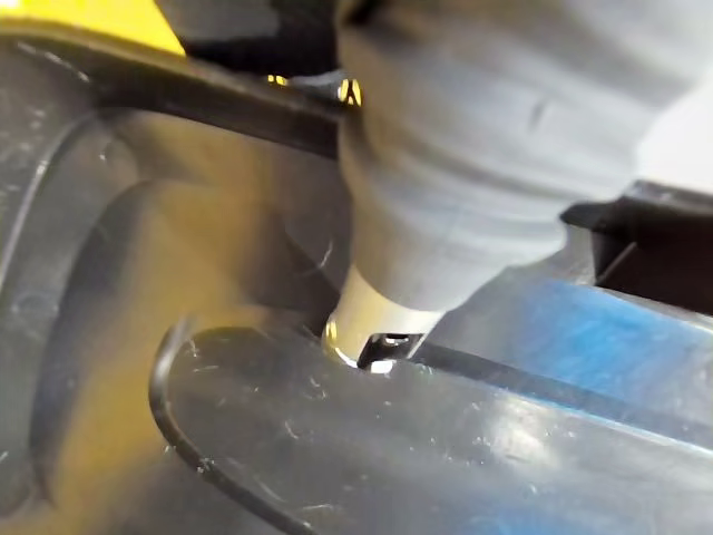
1. Estimate the camera's range to the spot at (x=680, y=483). (in cm) Reply in plain English.
The spot at (x=680, y=483) lies at roughly 11.6 cm from the camera.
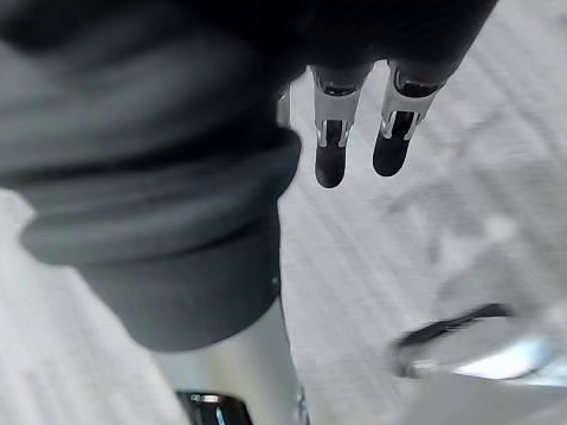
2. Estimate the camera's range to the spot at (x=253, y=256). (in cm) Reply in plain English.
The spot at (x=253, y=256) lies at roughly 6.4 cm from the camera.
